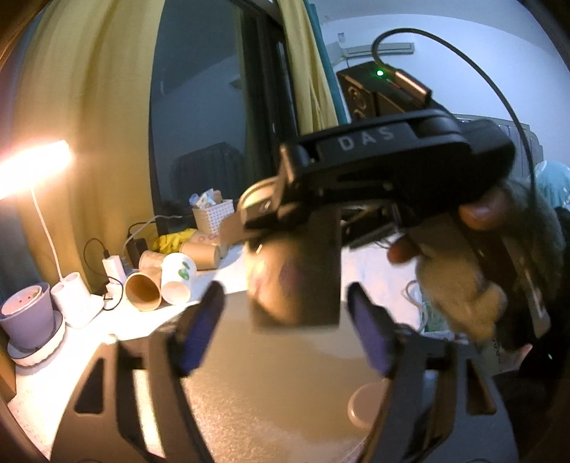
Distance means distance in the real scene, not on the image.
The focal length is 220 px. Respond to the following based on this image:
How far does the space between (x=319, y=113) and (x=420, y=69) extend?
149.9 cm

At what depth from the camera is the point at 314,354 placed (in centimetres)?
20.7

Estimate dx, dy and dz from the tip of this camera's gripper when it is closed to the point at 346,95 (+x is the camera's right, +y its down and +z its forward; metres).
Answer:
(0.047, -0.136, 0.005)

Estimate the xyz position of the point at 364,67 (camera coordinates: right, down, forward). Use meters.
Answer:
(0.053, -0.107, 0.107)

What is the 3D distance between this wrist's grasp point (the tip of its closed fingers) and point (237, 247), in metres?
0.46

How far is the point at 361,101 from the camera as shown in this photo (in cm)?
11.9

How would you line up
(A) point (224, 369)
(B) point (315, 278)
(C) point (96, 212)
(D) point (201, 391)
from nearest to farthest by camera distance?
(B) point (315, 278), (D) point (201, 391), (A) point (224, 369), (C) point (96, 212)

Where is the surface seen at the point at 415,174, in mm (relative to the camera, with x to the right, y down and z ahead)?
(53, -22, 74)

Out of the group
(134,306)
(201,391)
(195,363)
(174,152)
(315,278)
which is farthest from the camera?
(174,152)

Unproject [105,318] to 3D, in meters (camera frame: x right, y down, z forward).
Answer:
(-0.329, 0.164, 0.278)

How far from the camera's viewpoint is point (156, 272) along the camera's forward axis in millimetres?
356

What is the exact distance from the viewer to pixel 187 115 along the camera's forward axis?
0.73 metres

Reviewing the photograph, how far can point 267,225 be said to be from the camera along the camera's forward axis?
0.11 metres

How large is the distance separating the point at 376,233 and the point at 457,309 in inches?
3.30

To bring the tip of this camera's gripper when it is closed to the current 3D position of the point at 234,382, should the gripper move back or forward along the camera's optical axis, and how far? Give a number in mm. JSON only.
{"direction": "forward", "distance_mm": 48}

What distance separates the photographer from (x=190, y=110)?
742mm

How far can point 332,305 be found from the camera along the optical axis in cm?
10.8

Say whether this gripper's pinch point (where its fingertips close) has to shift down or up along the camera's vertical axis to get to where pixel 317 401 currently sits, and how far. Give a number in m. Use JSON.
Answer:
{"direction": "down", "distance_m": 0.117}

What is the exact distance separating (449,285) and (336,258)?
0.217 ft

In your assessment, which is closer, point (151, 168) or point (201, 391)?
point (201, 391)

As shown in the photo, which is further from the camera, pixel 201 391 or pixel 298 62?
pixel 298 62

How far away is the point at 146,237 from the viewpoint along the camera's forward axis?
48.4cm

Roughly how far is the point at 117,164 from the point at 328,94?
4.022ft

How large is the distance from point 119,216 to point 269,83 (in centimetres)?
110.1

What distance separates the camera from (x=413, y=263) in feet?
1.17

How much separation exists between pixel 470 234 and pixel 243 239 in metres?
0.12
